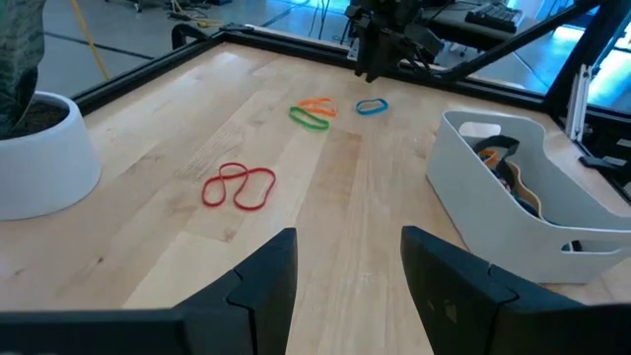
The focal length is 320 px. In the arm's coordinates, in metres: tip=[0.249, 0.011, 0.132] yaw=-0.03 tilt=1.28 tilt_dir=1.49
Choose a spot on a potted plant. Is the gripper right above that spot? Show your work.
Potted plant: at (49, 161)
Where the gripper would land: below the picture
Offset right in the picture ≈ -0.212 m
Offset up in the picture ≈ 0.136 m
Picture right, in the arm's axes = (cos(yaw), sin(yaw)) = (cos(-0.03), sin(-0.03)) = (1.000, -0.030)
Picture up, in the arm's axes = (-sin(yaw), cos(yaw)) = (0.030, 1.000)
Move = offset right × picture right + offset up × picture up = -0.212 × (1.000, -0.030) + 0.136 × (0.030, 1.000) = (-0.208, 0.142) m
Goal = tip + move = (0.249, 0.011) + (-0.208, 0.142) = (0.041, 0.153) m
Length of the move = √((-0.208)² + 0.142²) = 0.252 m
Lined up (within 0.02 m)? 0.252 ≥ 0.02, so no
